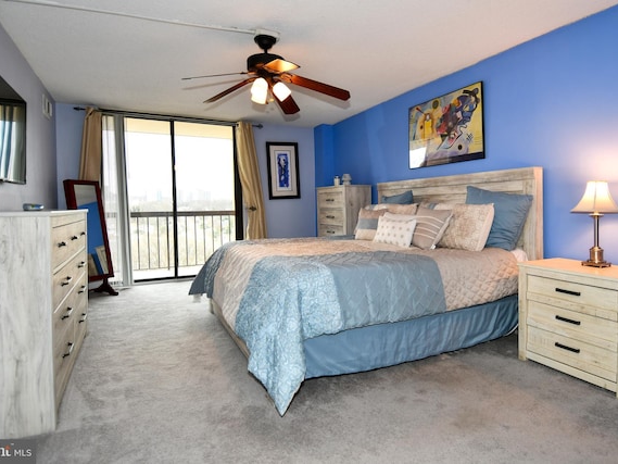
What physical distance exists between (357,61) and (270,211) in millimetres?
2934

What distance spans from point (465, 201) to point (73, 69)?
380 cm

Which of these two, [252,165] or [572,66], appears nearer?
[572,66]

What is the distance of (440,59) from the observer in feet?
11.1

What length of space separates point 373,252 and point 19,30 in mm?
3032

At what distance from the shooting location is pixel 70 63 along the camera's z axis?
3374 mm

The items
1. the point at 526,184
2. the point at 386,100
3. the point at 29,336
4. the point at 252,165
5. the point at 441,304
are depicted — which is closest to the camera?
the point at 29,336

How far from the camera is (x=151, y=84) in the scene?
12.9 ft

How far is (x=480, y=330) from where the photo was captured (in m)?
2.73

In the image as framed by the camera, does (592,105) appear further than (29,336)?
Yes

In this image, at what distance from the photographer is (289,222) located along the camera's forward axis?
6.03 m

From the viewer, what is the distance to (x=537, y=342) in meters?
2.45

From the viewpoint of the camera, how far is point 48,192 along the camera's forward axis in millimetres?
4086

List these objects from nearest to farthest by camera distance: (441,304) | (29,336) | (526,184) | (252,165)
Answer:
(29,336) → (441,304) → (526,184) → (252,165)

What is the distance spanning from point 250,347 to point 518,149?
8.78ft

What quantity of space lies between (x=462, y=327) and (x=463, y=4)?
2134mm

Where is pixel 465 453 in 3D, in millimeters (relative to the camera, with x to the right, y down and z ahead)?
(646, 915, 1573)

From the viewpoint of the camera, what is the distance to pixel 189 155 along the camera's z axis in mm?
5529

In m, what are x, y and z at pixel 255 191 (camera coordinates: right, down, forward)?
(-0.78, -0.59, 5.59)

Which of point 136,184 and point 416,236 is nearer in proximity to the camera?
point 416,236

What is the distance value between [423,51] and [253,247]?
218 cm

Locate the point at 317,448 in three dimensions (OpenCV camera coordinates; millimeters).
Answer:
(37, 927, 1633)

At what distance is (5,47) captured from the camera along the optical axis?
2.80 meters
